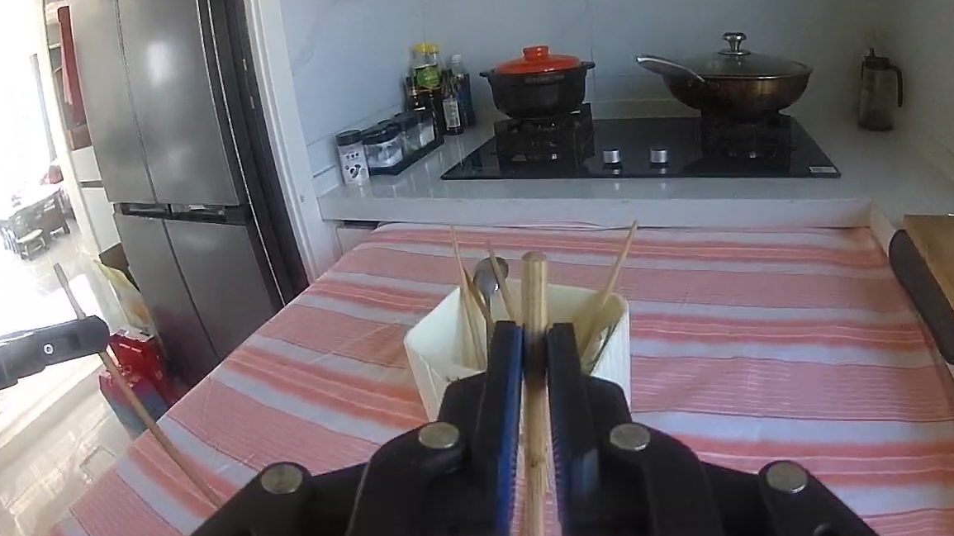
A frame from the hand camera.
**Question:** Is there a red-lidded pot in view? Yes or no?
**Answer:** Yes

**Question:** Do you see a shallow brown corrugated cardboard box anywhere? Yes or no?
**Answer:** No

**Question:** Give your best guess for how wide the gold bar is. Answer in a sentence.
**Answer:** I don't see a gold bar.

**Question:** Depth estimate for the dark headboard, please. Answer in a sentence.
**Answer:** There isn't a dark headboard in this view.

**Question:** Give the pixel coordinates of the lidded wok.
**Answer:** (x=733, y=79)

